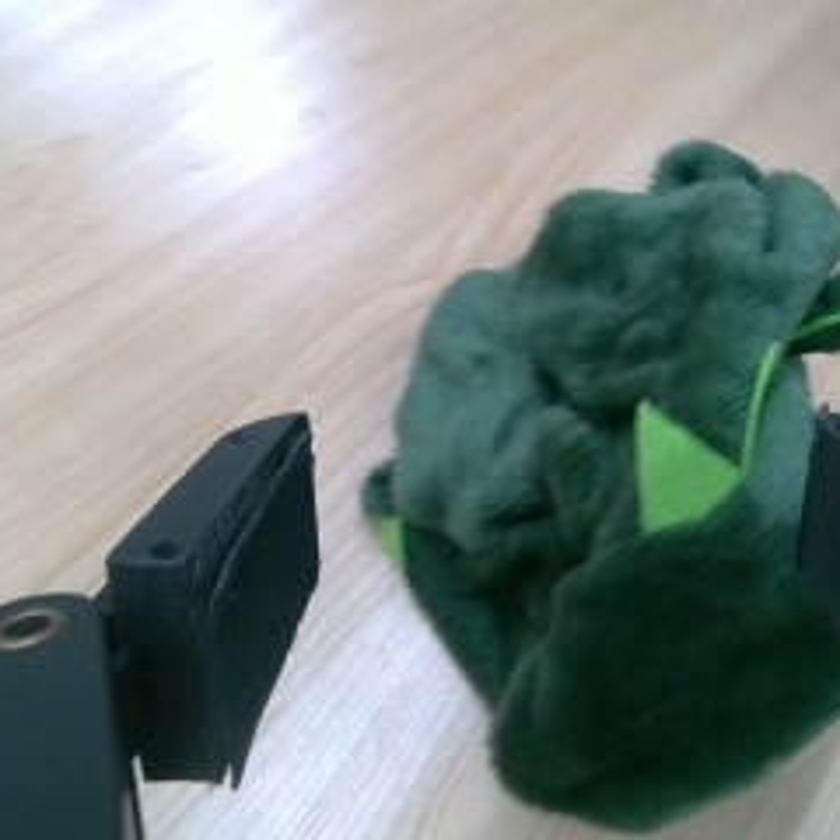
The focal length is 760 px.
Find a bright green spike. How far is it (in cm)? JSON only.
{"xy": [687, 474], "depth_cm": 11.5}
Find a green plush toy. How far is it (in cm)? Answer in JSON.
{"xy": [586, 498], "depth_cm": 14.5}
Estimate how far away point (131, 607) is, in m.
0.067
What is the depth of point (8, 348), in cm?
24.8
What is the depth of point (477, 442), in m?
0.181
